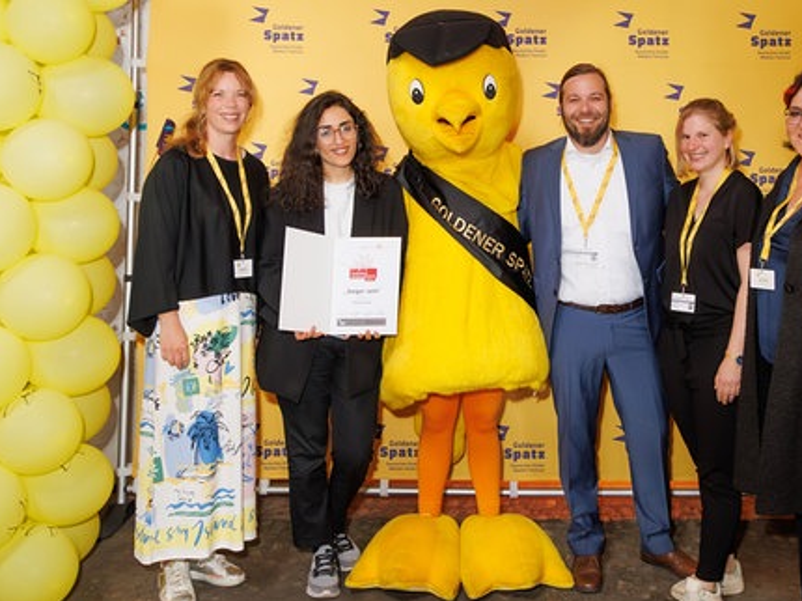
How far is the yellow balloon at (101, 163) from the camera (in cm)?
318.8
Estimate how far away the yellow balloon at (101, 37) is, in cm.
318.8
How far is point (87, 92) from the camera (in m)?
3.002
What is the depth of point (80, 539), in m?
3.260
